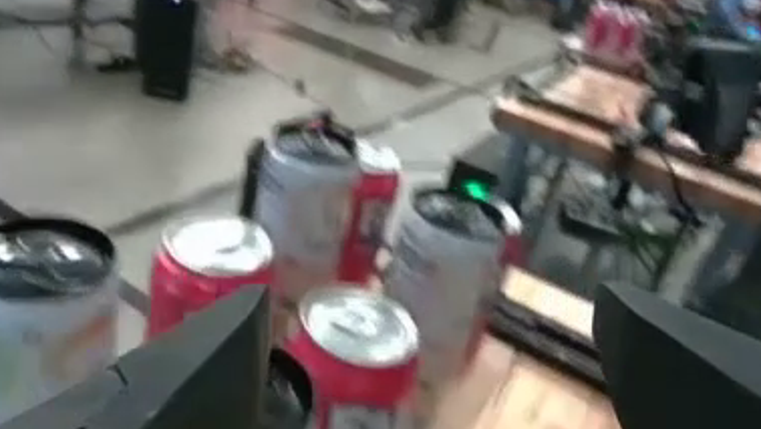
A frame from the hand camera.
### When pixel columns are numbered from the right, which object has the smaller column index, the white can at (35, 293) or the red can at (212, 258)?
the red can

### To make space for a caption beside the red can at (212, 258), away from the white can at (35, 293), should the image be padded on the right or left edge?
right

